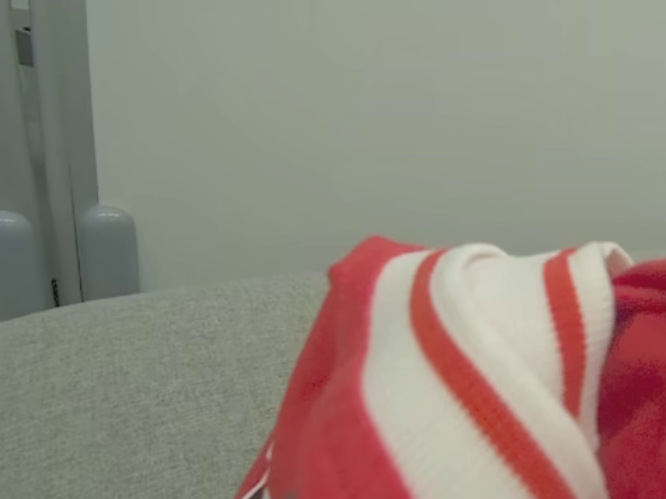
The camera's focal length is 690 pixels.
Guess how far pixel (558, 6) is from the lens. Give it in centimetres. 63.3
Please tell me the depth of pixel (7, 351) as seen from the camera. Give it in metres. 0.301
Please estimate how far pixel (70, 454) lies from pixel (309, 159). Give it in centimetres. 43.5
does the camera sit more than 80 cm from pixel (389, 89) No
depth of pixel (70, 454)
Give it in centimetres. 24.5
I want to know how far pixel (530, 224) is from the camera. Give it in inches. 30.1
